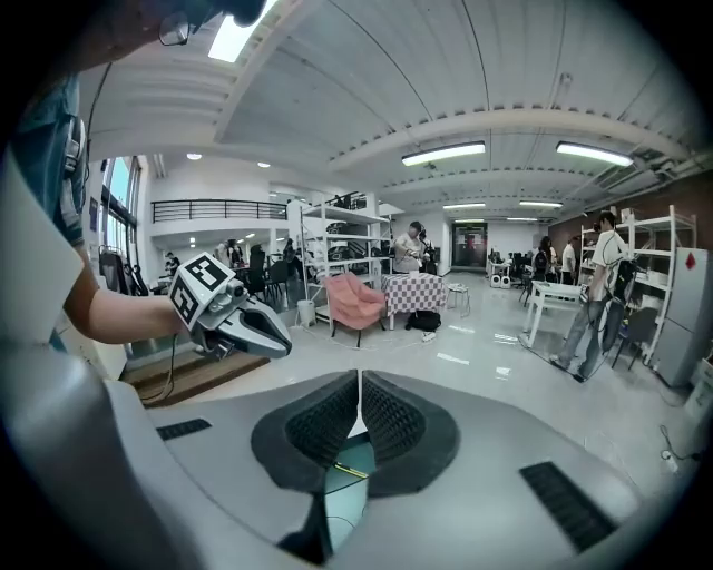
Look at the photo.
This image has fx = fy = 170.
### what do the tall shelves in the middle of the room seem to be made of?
white-painted metal

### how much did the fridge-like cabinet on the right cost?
can't tell from a photo

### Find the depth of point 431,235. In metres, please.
about 8.96m

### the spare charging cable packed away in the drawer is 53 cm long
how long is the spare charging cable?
53 cm

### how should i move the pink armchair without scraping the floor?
lift it, don't drag it

